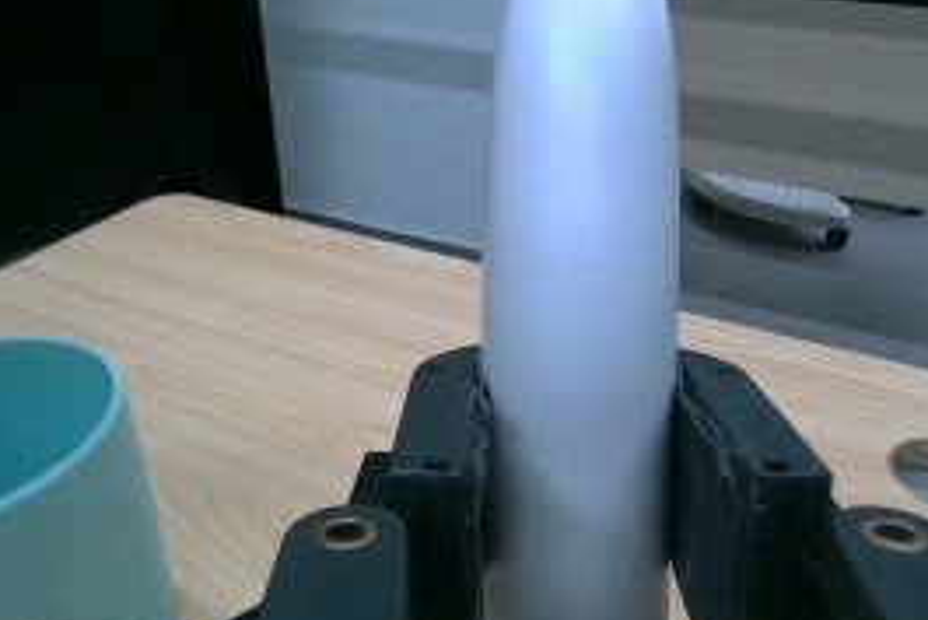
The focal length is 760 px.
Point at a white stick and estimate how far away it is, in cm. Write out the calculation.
Position in the image: (583, 162)
Opposite edges: (484, 363), (673, 365)
Size in pixels = sqrt((673 - 484)^2 + (365 - 363)^2) = 189 px
Real size ≈ 2.3 cm
Depth = focal length * real size / size in pixels = 760 * 2.3 / 189 = 9.2 cm
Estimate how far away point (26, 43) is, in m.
1.246
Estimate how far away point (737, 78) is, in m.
1.228
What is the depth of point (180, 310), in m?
0.445
